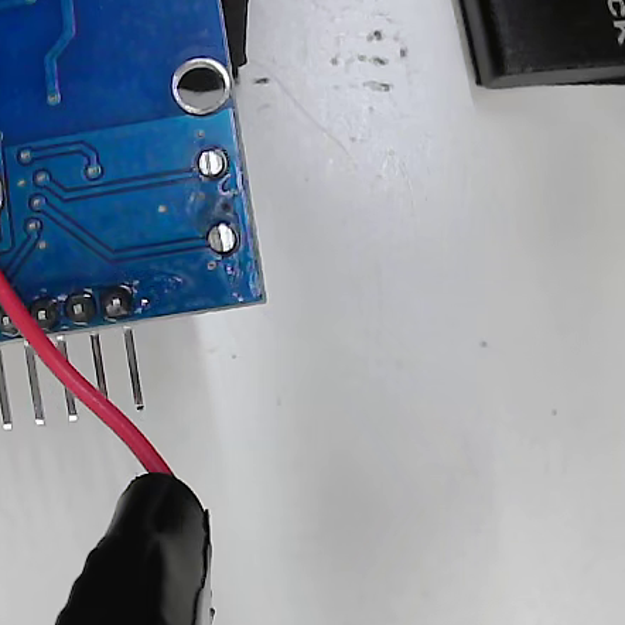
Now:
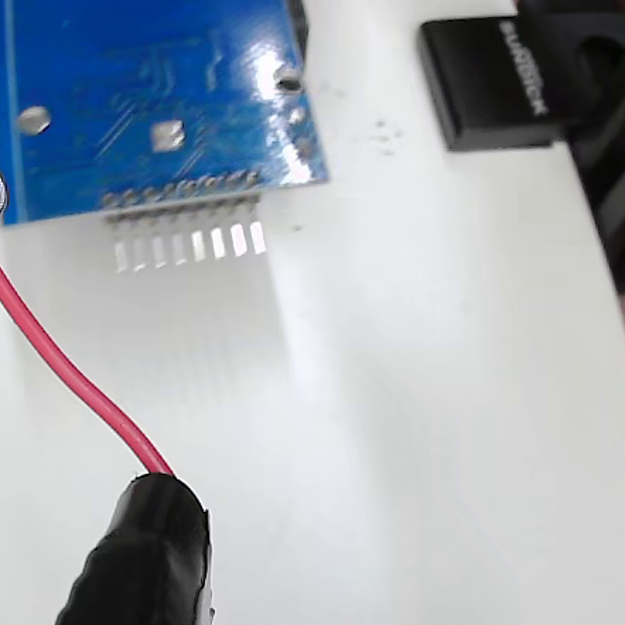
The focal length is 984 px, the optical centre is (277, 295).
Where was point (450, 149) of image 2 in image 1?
[482, 84]
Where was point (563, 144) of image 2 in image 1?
out of view
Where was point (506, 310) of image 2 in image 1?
[546, 345]
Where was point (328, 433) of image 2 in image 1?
[275, 526]
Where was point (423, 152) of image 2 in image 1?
[440, 84]
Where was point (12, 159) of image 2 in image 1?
out of view
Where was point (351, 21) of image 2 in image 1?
out of view
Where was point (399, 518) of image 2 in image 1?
out of view
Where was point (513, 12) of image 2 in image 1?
out of view
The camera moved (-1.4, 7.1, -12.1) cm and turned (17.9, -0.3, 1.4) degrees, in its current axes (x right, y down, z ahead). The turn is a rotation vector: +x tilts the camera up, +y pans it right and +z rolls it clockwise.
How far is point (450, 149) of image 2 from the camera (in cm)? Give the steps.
Same point in image 1: (482, 84)
Lens distortion: too large to triangulate
Estimated depth ≈ 34.1 cm
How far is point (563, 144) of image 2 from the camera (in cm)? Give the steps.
Same point in image 1: out of view, so can't triangulate
Estimated depth ≈ 34.7 cm
